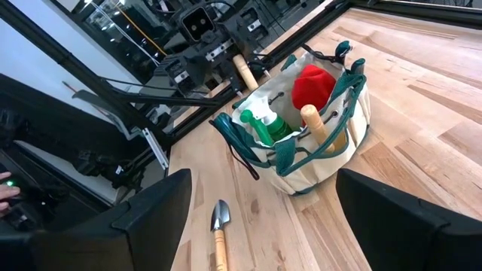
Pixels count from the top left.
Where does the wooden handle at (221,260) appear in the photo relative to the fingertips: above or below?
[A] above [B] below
[B]

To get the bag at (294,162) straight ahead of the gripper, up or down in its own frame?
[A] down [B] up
[A]

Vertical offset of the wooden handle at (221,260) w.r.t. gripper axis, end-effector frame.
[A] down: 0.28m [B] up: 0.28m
[A]

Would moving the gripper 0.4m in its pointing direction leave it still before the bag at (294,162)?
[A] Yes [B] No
[B]

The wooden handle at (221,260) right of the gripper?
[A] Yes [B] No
[B]

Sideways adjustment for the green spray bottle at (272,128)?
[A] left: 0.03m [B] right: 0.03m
[B]

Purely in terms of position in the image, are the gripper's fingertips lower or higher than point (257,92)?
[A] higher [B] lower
[B]

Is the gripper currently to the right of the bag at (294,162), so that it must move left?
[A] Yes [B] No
[B]

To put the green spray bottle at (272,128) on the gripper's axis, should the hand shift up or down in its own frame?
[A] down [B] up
[A]

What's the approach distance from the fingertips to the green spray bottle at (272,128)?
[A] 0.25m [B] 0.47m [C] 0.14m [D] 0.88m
[A]

